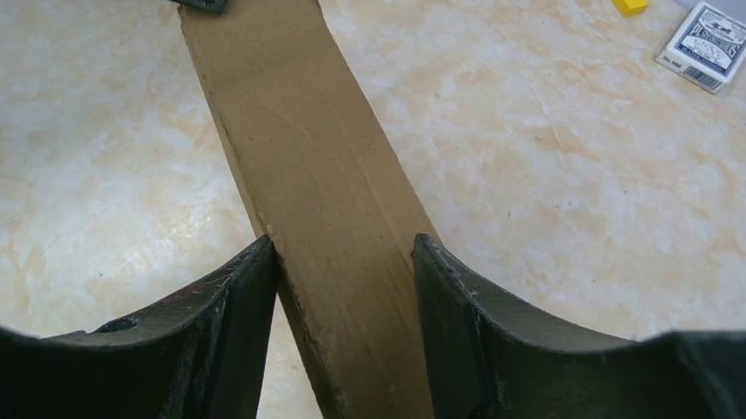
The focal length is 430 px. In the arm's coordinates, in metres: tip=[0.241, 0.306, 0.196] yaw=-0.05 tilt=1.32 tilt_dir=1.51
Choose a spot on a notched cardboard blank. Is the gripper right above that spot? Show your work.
Notched cardboard blank: pixel (327, 192)
Where the gripper would land: (346, 244)
Error right in the image ≈ -0.007 m
Error up in the image ≈ 0.017 m
Image right, in the arm's axes = (cos(yaw), sin(yaw)) = (cos(-0.05), sin(-0.05)) = (0.999, -0.050)
Image up, in the arm's axes = (-sin(yaw), cos(yaw)) = (0.050, 0.999)
Move = error right × image right + error up × image up = -0.007 × (0.999, -0.050) + 0.017 × (0.050, 0.999) = (-0.006, 0.017) m
Target = tip + move = (0.241, 0.306) + (-0.006, 0.017) = (0.235, 0.323) m
Length of the move = √((-0.006)² + 0.017²) = 0.018 m
Lined up (within 0.02 m)? 0.018 < 0.02, so yes
